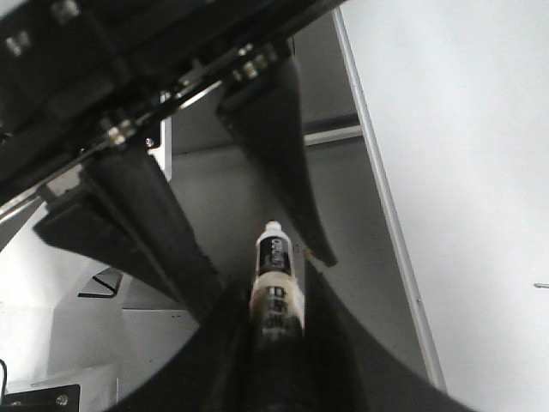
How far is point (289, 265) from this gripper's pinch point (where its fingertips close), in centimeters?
1.6

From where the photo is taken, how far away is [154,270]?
0.142 metres

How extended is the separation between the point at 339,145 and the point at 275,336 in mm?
1190

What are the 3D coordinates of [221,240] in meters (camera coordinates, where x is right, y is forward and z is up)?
(-0.146, 1.234, -0.130)

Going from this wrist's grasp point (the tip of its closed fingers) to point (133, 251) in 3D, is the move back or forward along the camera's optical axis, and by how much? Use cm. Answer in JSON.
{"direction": "forward", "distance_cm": 2.0}

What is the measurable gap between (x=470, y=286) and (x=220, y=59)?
0.343 m

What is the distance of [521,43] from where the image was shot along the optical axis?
0.355 meters

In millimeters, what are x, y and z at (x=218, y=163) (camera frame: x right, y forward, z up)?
(-169, 1334, 103)

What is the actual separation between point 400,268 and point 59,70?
42.3 centimetres

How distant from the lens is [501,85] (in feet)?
1.209

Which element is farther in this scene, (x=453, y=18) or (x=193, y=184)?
(x=193, y=184)

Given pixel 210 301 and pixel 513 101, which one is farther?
pixel 513 101

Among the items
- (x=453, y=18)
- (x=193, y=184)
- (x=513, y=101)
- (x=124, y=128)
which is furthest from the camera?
(x=193, y=184)

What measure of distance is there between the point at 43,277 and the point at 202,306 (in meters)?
0.433

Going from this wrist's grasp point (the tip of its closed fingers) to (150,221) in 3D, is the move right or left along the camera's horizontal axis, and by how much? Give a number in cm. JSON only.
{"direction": "left", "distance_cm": 4.0}

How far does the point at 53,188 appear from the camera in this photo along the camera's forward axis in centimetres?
13.1

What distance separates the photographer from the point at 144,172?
0.410 feet

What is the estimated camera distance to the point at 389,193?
1.595 ft

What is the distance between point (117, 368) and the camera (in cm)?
56.6

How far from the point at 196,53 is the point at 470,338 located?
1.212ft

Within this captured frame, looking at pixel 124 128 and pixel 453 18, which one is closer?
pixel 124 128

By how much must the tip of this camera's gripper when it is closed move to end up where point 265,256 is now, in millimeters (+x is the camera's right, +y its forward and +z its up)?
(-5, 17, 13)

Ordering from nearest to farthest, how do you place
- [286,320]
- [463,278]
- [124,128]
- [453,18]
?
[286,320] → [124,128] → [463,278] → [453,18]

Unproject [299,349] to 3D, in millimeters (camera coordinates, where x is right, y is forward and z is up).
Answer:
(5, 81, -29)

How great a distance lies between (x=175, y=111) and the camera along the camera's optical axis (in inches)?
5.10

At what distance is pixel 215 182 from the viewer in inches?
51.60

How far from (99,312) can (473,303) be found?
446 mm
